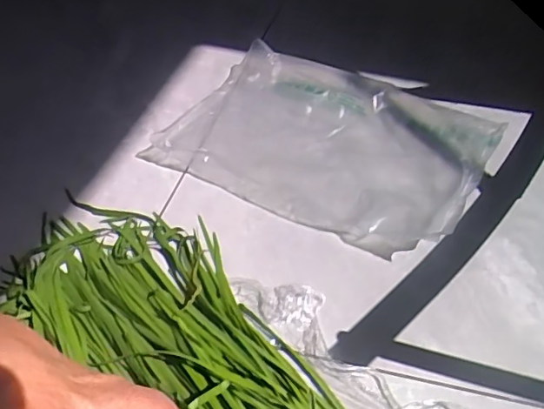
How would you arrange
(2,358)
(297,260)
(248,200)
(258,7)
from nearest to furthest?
1. (2,358)
2. (297,260)
3. (248,200)
4. (258,7)

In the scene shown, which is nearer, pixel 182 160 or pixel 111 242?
pixel 111 242

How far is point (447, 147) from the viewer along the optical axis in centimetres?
56.1

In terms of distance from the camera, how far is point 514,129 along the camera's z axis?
0.578 metres

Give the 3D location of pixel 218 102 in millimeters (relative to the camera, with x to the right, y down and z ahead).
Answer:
(-66, -126, 638)

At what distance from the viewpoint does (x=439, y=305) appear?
0.437 m

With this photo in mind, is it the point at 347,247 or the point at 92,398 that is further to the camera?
the point at 347,247

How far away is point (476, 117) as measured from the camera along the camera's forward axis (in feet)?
1.981

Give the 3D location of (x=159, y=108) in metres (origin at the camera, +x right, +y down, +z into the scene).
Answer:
(-0.146, -0.124, 0.670)

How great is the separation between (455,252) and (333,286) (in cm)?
12.1

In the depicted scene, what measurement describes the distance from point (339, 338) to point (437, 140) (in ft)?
0.881

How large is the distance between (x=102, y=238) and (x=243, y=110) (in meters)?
0.234

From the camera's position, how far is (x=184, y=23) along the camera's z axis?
1176 mm

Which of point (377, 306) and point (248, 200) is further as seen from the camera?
point (248, 200)

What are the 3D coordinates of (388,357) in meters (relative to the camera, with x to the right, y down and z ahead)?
(0.092, 0.120, 0.408)

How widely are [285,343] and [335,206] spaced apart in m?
0.155

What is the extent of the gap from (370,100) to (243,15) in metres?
0.551

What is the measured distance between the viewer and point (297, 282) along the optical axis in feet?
1.501

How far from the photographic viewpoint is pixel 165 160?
580 mm

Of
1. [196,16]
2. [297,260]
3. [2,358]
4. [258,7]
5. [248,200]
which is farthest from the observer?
[196,16]

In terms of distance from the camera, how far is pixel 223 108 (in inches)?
25.02

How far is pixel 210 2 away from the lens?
1067 millimetres

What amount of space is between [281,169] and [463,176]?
0.607 ft
